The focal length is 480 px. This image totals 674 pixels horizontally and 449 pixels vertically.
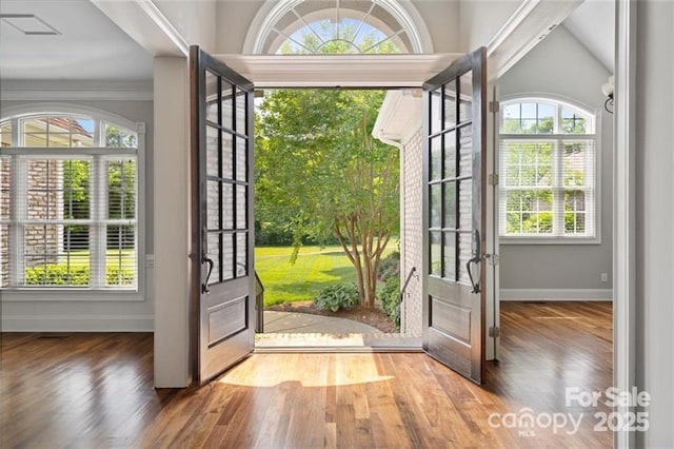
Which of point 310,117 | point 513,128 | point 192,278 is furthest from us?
point 310,117

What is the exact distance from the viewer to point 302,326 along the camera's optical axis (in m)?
8.90

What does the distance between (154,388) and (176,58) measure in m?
2.42

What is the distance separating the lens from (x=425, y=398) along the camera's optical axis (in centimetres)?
321

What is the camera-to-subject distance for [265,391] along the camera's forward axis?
132 inches

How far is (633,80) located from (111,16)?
8.90 ft

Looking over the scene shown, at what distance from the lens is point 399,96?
5.29m

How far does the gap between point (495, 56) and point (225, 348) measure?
3098 millimetres

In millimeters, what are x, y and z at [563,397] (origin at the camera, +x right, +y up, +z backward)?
(1552, -1185, -3260)

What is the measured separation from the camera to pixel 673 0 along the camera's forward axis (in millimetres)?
1671

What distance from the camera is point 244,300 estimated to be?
414cm

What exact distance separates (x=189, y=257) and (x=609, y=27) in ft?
20.2

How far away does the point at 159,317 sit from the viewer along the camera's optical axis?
351cm

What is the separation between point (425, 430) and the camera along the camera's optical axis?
272 cm

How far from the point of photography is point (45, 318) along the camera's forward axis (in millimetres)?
5445

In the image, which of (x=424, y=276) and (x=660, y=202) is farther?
(x=424, y=276)

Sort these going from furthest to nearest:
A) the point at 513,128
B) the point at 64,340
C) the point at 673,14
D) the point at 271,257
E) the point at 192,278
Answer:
the point at 271,257 → the point at 513,128 → the point at 64,340 → the point at 192,278 → the point at 673,14

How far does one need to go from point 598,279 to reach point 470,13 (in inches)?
199

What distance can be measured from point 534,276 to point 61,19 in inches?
263

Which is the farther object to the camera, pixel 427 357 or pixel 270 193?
pixel 270 193

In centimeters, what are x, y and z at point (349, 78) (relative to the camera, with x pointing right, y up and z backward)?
(11, 127, -416)

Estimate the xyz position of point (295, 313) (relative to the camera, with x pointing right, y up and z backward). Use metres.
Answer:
(-0.85, -1.82, -9.75)
